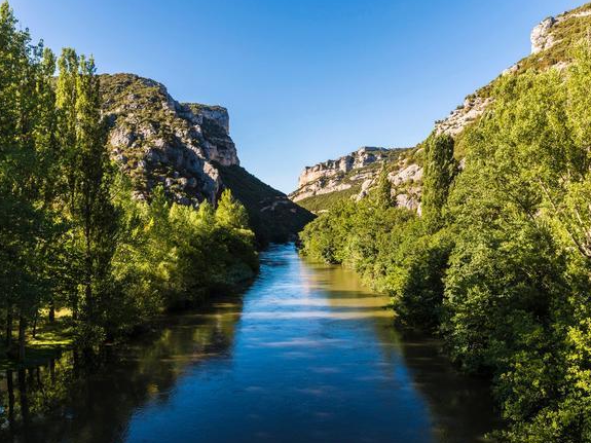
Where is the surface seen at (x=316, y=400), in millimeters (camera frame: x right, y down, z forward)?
(1257, 10869, 26326)

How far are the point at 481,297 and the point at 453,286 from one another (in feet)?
10.9

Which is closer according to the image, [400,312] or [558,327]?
[558,327]

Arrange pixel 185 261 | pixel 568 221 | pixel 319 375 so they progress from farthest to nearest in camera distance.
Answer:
pixel 185 261, pixel 319 375, pixel 568 221

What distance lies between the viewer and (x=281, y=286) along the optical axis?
7373 centimetres

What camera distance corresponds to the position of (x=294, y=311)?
5244cm

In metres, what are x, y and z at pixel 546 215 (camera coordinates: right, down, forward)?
(15.02, -0.37, 25.72)

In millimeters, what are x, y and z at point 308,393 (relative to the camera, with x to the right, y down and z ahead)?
(856, 10890, 27489)

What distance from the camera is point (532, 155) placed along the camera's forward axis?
25.1 metres

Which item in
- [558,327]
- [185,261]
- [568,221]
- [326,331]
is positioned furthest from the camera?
[185,261]

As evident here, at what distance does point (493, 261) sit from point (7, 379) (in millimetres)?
32290

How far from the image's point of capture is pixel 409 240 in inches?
2289

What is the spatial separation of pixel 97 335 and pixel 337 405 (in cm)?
1938

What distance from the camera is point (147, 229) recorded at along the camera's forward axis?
166 ft

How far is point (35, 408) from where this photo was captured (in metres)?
24.9

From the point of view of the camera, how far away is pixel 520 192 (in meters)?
30.3

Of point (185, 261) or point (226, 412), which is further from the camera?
point (185, 261)

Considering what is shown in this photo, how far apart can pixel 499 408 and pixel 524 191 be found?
1467 centimetres

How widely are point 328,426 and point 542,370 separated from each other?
10.9m

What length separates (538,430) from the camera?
1790 cm

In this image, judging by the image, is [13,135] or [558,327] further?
[13,135]

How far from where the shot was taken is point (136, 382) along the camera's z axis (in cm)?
2958

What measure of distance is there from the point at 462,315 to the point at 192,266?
125 ft
